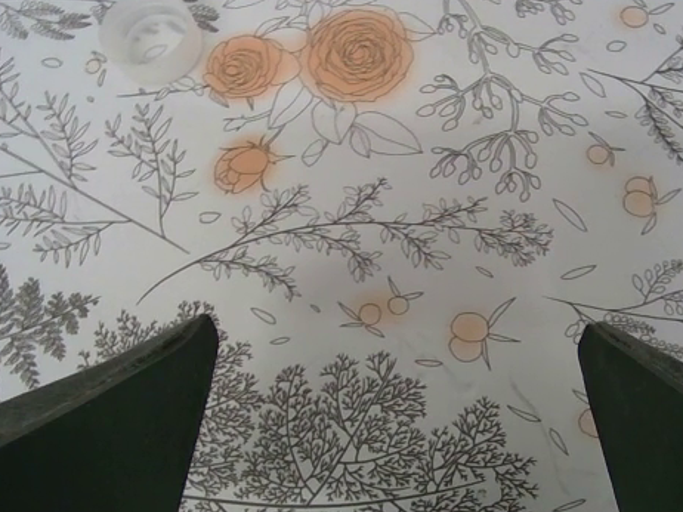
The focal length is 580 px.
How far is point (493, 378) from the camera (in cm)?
17.0
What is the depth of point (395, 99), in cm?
19.8
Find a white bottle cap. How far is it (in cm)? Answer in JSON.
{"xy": [150, 33], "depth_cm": 21.4}
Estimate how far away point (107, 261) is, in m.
0.190
